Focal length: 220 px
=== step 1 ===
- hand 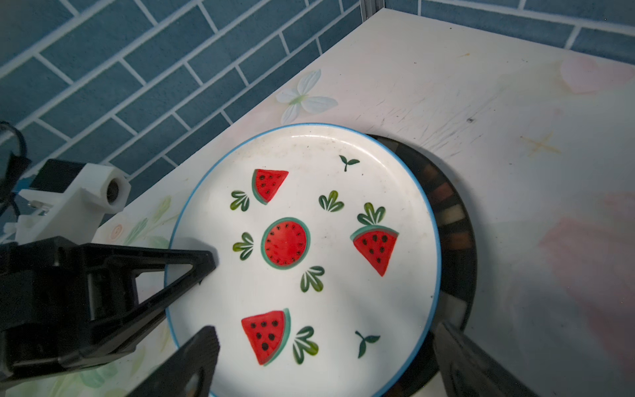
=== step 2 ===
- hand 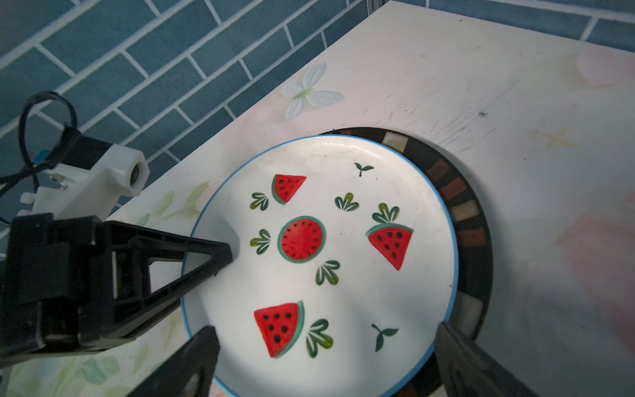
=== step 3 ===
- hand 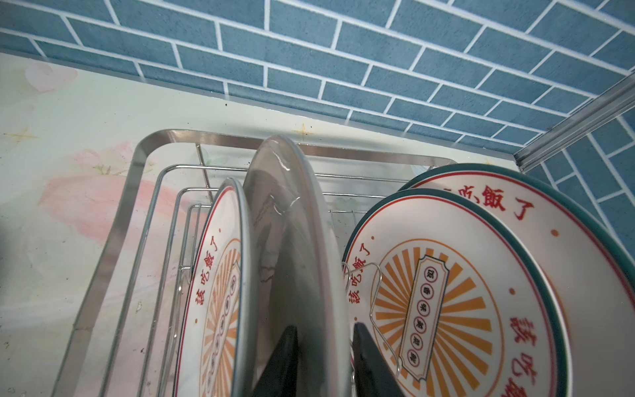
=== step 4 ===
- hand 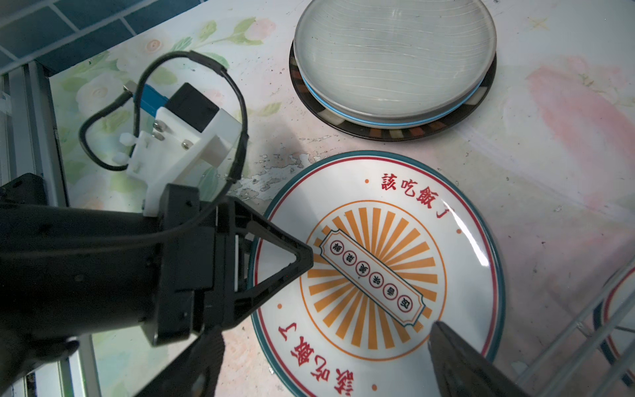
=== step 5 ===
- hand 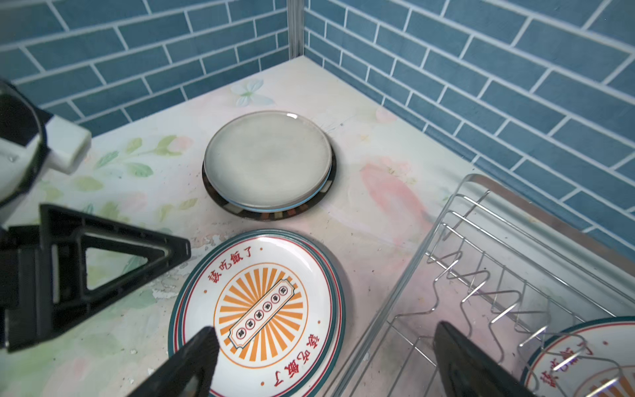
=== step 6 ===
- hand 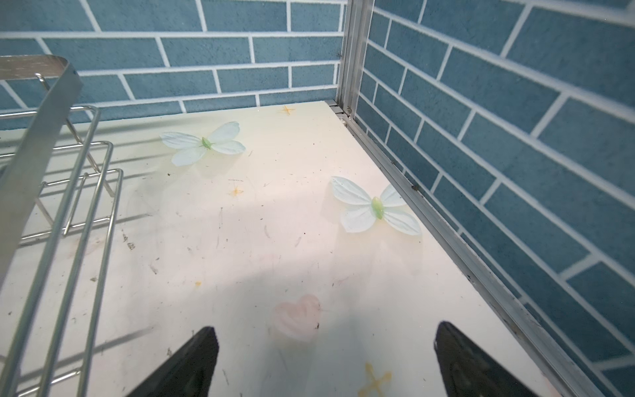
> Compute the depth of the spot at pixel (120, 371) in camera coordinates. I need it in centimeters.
14cm
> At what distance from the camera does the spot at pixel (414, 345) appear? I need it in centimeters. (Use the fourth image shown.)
17cm
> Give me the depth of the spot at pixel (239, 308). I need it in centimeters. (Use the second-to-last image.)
27cm
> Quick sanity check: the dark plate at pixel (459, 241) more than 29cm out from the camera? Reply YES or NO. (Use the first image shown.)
NO
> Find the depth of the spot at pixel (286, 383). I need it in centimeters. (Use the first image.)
15cm
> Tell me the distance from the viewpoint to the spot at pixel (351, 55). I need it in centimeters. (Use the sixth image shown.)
41cm
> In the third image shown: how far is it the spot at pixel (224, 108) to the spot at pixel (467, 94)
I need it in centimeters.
41cm
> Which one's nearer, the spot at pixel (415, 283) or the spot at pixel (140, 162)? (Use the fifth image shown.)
the spot at pixel (415, 283)
